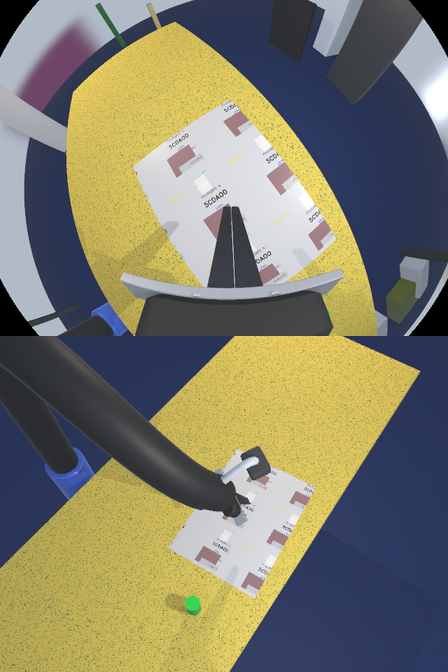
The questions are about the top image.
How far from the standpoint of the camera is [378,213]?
861 mm

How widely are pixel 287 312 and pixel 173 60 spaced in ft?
1.467

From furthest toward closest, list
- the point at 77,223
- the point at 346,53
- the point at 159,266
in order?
the point at 346,53, the point at 77,223, the point at 159,266

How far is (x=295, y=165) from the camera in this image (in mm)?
219

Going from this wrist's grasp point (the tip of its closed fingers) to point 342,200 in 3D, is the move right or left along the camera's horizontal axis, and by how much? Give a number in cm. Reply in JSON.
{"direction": "right", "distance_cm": 91.5}

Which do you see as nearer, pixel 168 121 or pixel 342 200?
pixel 168 121

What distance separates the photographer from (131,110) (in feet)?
0.911

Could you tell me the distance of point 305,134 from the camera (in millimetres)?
1098

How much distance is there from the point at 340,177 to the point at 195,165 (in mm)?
1228

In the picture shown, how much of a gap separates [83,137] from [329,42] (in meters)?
2.311

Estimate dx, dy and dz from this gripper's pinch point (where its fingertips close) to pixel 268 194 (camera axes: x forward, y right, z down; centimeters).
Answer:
(8.0, 5.7, 0.2)

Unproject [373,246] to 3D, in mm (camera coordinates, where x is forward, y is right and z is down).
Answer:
(793, 1336, 704)

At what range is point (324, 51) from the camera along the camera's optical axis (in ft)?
4.148

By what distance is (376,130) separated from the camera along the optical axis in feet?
3.411

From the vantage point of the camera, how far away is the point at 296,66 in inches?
50.72

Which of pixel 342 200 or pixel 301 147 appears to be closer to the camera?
pixel 301 147

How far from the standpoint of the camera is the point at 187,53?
0.308 metres

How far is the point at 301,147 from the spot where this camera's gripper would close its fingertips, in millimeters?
165

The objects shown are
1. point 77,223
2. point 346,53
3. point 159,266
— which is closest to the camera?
point 159,266

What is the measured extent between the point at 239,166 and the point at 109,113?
1.081ft

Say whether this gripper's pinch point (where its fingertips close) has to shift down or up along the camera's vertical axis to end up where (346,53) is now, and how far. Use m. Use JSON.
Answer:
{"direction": "up", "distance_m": 1.079}

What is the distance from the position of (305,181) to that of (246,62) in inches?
62.52

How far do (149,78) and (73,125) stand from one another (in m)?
0.294

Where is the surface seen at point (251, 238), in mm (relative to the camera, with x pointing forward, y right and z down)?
(200, 39, 98)

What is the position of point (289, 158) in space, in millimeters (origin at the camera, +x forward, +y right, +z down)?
(223, 101, -14)

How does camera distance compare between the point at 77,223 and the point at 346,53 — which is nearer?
the point at 77,223

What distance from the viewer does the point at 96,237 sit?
21.8 cm
